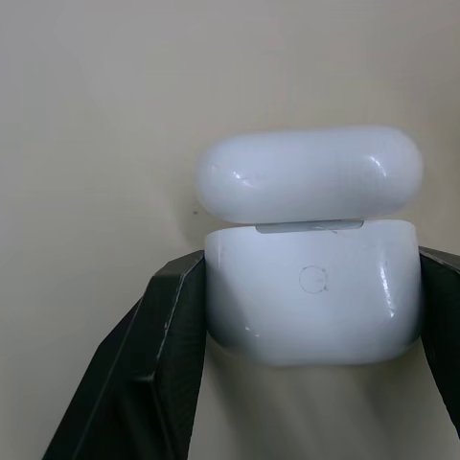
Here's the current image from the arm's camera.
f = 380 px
- The white case at pixel (311,288): how wide? Roughly is fine. Tell me briefly.
- I'd say 48 mm.
